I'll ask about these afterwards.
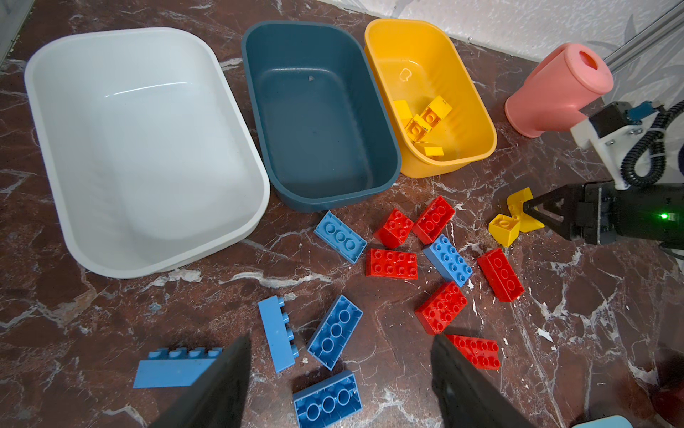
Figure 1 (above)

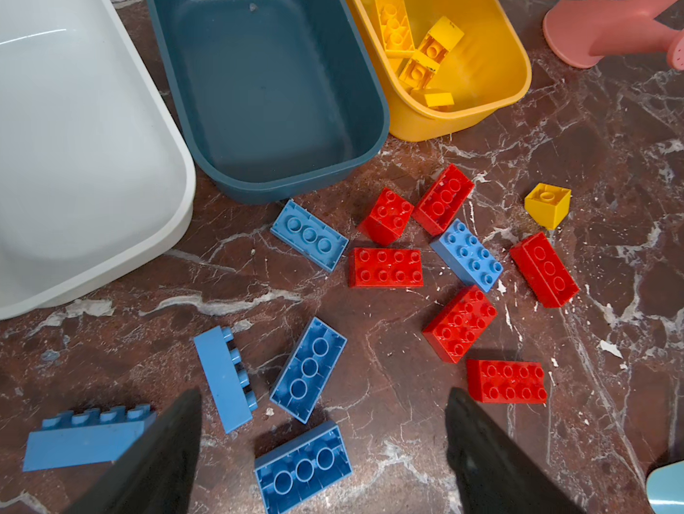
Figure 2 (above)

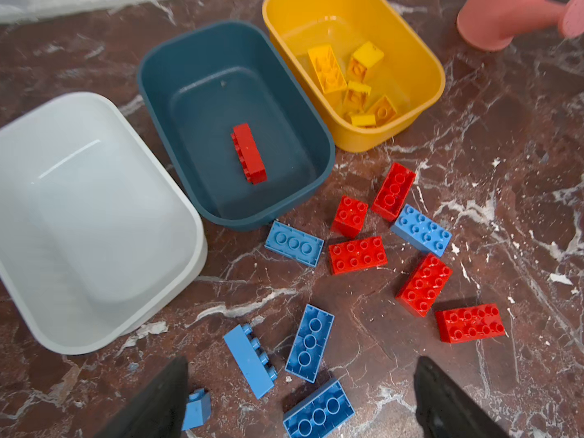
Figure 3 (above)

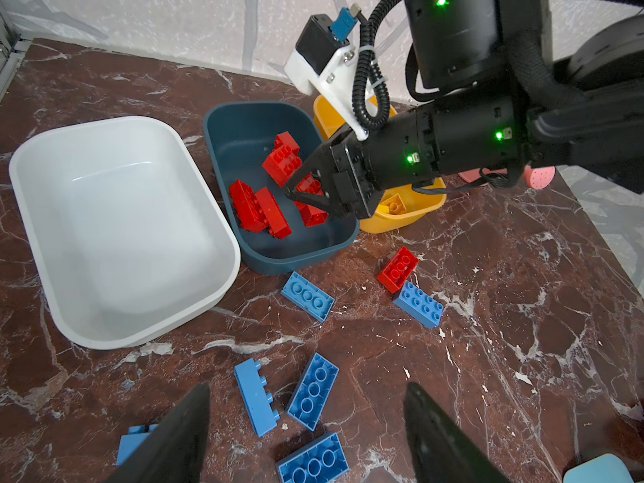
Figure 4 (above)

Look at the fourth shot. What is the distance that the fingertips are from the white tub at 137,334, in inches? It measures 8.0 inches.
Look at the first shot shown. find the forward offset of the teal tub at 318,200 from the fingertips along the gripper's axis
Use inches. Approx. 6.7 inches.
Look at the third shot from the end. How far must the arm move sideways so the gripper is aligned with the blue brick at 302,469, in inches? 0.5 inches to the left, approximately.
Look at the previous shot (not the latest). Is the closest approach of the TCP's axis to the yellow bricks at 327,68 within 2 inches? no
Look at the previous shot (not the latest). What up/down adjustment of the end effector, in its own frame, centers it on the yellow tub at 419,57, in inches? Move 4.0 inches up.
